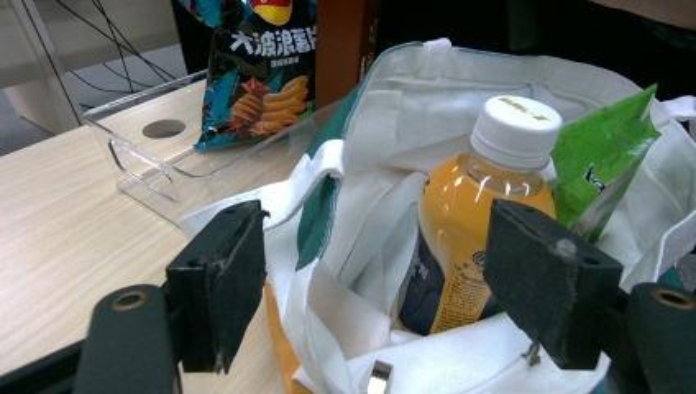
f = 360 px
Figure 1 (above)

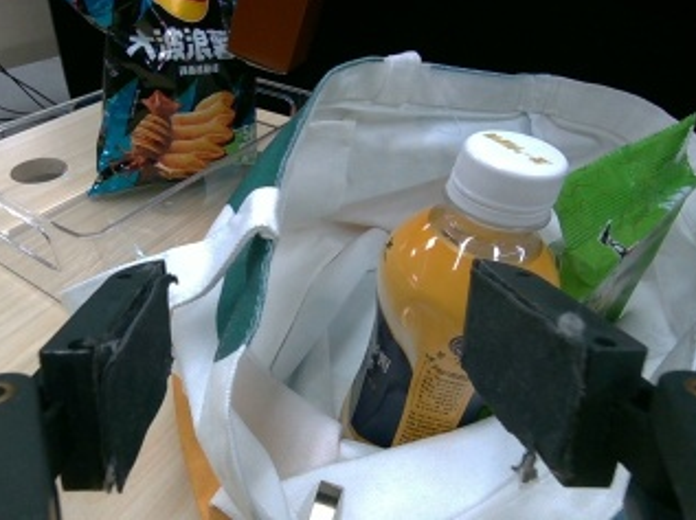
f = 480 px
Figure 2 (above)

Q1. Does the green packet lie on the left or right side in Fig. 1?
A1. Right.

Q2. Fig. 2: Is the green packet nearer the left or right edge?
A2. Right.

